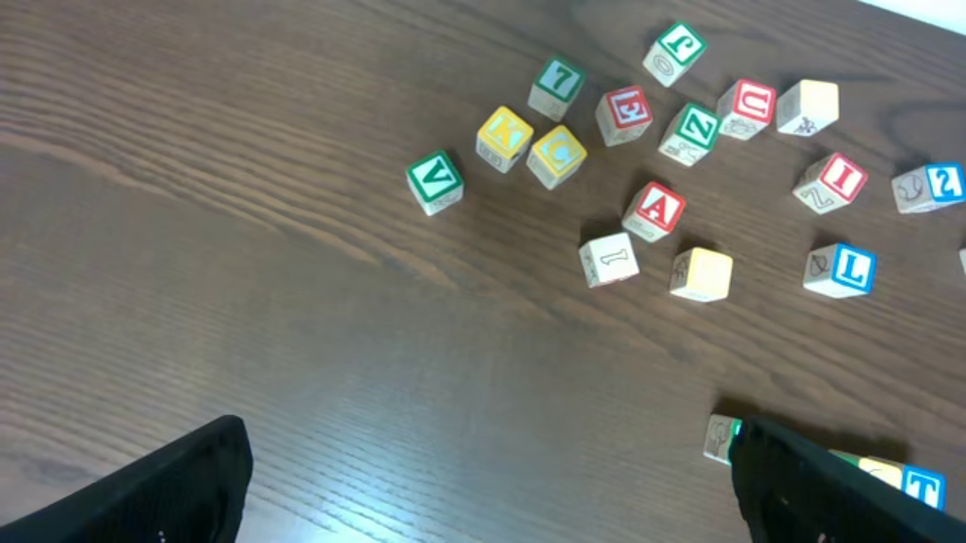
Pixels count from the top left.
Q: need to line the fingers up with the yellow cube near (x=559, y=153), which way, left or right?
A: Right
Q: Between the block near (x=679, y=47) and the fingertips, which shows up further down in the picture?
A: The fingertips
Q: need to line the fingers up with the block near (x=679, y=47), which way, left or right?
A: Right
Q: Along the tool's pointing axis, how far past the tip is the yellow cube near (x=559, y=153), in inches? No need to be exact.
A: Approx. 11 inches
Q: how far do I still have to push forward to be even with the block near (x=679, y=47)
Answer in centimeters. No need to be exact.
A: Approx. 34 centimeters
